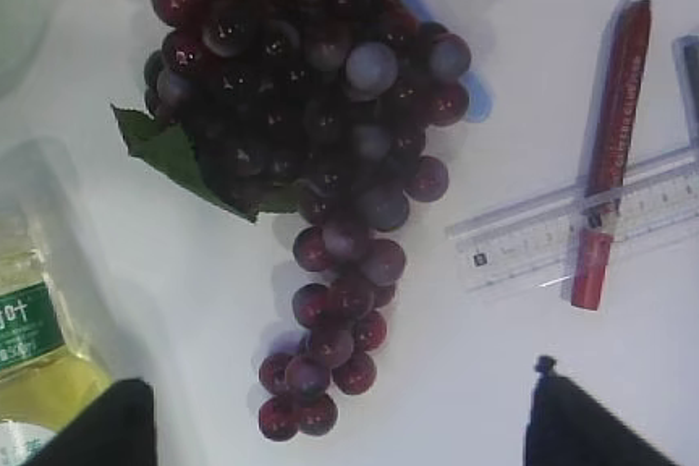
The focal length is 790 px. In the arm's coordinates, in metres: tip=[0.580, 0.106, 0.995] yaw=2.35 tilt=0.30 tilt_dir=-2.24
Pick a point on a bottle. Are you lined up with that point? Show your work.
Bottle: pixel (28, 382)
Where the gripper would land: (352, 274)
Error right in the image ≈ -0.123 m
Error up in the image ≈ -0.040 m
Image right, in the arm's axes = (cos(yaw), sin(yaw)) = (cos(2.35), sin(2.35)) = (-0.703, 0.711)
Image up, in the arm's axes = (-sin(yaw), cos(yaw)) = (-0.711, -0.703)
Move = error right · image right + error up · image up = -0.123 · (-0.703, 0.711) + (-0.040) · (-0.711, -0.703) = (0.115, -0.059) m
Goal = tip + move = (0.580, 0.106) + (0.115, -0.059) = (0.695, 0.047) m
Distance to move = √(0.115² + (-0.059)²) = 0.129 m
Lined up (within 0.02 m)? 0.129 ≥ 0.02, so no
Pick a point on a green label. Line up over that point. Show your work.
Green label: pixel (10, 329)
Where the gripper would land: (352, 274)
Error right in the image ≈ -0.131 m
Error up in the image ≈ -0.021 m
Image right, in the arm's axes = (cos(yaw), sin(yaw)) = (cos(2.35), sin(2.35)) = (-0.703, 0.711)
Image up, in the arm's axes = (-sin(yaw), cos(yaw)) = (-0.711, -0.703)
Move = error right · image right + error up · image up = -0.131 · (-0.703, 0.711) + (-0.021) · (-0.711, -0.703) = (0.107, -0.078) m
Goal = tip + move = (0.580, 0.106) + (0.107, -0.078) = (0.687, 0.028) m
Distance to move = √(0.107² + (-0.078)²) = 0.132 m
Lined up before moving (within 0.02 m)? 0.132 ≥ 0.02, so no
